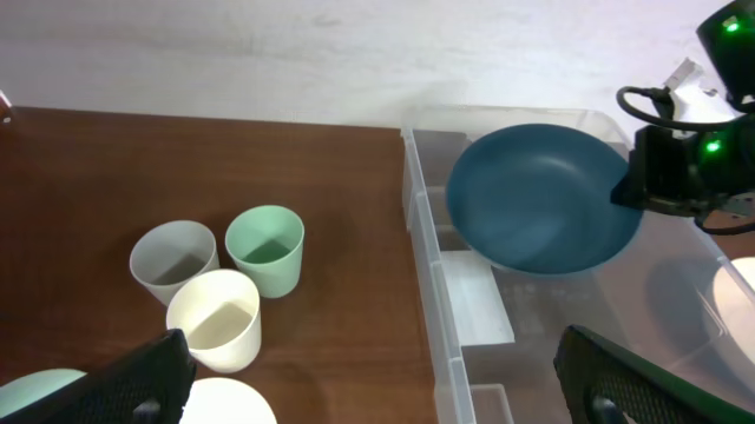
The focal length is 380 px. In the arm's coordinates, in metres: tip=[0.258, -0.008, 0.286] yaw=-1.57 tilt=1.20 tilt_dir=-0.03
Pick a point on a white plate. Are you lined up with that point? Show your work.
White plate: at (224, 402)
Where the gripper would land, going straight down: below the image
Offset right in the image ~ -0.108 m
Offset up in the image ~ 0.060 m
Image right, in the arm's axes = (cos(yaw), sin(yaw)) = (cos(-1.57), sin(-1.57)) = (0.001, -1.000)
Image up, in the arm's axes = (-sin(yaw), cos(yaw)) = (1.000, 0.001)
Move = offset right * image right + offset up * image up = -0.108 * (0.001, -1.000) + 0.060 * (1.000, 0.001) = (0.060, 0.108) m
Goal = tip + move = (0.258, -0.008) + (0.060, 0.108) = (0.318, 0.100) m
Distance to move = sqrt(0.060**2 + 0.108**2) = 0.124 m
Lined up (within 0.02 m)? 0.124 >= 0.02, so no
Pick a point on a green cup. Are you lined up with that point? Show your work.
Green cup: at (266, 230)
Where the gripper would land, going straight down: below the image
Offset right in the image ~ -0.105 m
Offset up in the image ~ 0.232 m
Image right, in the arm's axes = (cos(yaw), sin(yaw)) = (cos(-1.57), sin(-1.57)) = (0.001, -1.000)
Image up, in the arm's axes = (-sin(yaw), cos(yaw)) = (1.000, 0.001)
Move = offset right * image right + offset up * image up = -0.105 * (0.001, -1.000) + 0.232 * (1.000, 0.001) = (0.232, 0.105) m
Goal = tip + move = (0.258, -0.008) + (0.232, 0.105) = (0.490, 0.097) m
Distance to move = sqrt(0.232**2 + 0.105**2) = 0.255 m
Lined up (within 0.02 m)? 0.255 >= 0.02, so no
